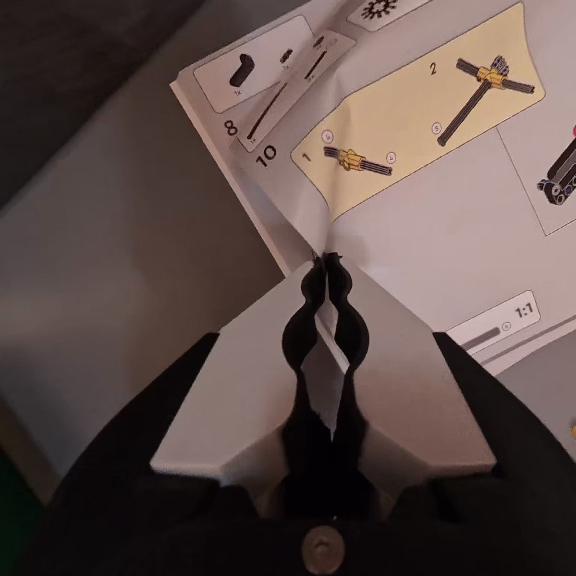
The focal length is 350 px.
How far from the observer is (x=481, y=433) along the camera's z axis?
6.5 cm

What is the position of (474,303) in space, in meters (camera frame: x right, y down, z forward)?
(0.094, 0.008, 0.165)

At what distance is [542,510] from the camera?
52 mm

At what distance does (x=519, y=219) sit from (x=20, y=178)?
21.8 centimetres

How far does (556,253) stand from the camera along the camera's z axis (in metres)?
0.162

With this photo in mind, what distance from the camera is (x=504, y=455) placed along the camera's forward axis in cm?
6.0

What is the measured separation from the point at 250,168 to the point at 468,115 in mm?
103

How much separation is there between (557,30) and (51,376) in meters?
0.272

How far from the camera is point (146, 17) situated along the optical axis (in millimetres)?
144

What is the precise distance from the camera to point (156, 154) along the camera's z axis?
164 mm

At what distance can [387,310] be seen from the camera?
10.3 cm

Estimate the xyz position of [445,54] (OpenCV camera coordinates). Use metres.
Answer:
(0.072, -0.103, 0.156)

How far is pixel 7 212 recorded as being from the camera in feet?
0.545

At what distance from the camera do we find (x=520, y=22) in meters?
0.150

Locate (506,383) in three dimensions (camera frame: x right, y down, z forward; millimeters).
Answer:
(113, 50, 167)

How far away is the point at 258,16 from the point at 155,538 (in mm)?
185
